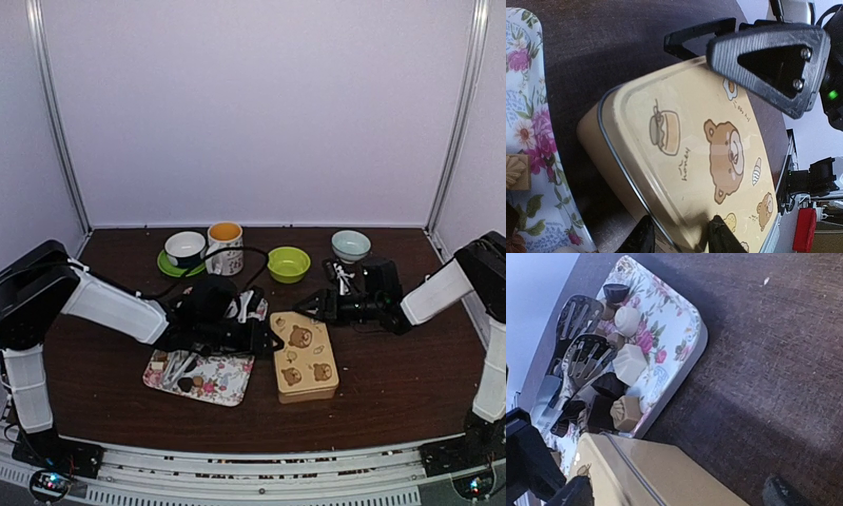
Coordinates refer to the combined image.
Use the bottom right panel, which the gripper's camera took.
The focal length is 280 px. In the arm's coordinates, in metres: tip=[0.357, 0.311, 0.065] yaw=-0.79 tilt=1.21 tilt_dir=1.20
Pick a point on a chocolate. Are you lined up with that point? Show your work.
Chocolate: pixel (628, 363)
Going straight down, the gripper lands at: (751, 491)
Offset right in the image ≈ -0.087 m
Offset up in the image ≈ 0.106 m
Image right, in the arm's axes = (cos(yaw), sin(yaw)) = (cos(-0.79), sin(-0.79)) = (0.704, -0.710)
Image up, in the arm's axes = (-sin(yaw), cos(yaw)) = (0.710, 0.704)
Move = offset right * image right + offset up * image up = -0.087 * (0.704, -0.710) + 0.106 * (0.710, 0.704) = (0.014, 0.136) m
Target = tip + move = (0.357, 0.311) + (0.014, 0.136) = (0.371, 0.447) m
Distance to move = sqrt(0.014^2 + 0.136^2) = 0.137 m
Lined up (within 0.02 m)? 0.137 >= 0.02, so no
